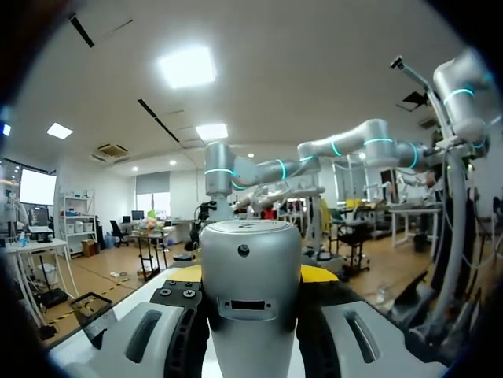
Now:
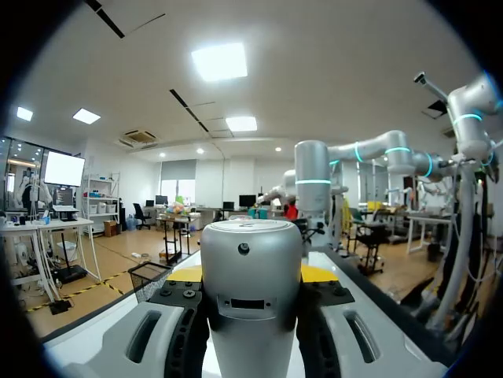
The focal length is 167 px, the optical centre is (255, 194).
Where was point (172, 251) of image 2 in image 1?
[149, 268]
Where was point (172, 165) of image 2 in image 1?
[146, 179]
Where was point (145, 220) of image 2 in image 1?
[123, 237]
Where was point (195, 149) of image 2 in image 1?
[167, 160]
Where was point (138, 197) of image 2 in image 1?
[115, 213]
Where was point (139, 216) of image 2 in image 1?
[116, 234]
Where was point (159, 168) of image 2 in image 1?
[134, 183]
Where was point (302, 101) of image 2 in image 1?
[272, 104]
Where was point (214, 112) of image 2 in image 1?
[184, 120]
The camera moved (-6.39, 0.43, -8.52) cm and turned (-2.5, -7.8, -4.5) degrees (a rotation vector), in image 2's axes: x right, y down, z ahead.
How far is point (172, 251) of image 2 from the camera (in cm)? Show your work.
Same point in image 1: (149, 268)
Lens distortion: too large to triangulate
Estimated depth ≈ 249.8 cm
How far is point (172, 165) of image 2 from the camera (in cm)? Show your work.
Same point in image 1: (146, 179)
Lens distortion: too large to triangulate
Estimated depth ≈ 505.6 cm
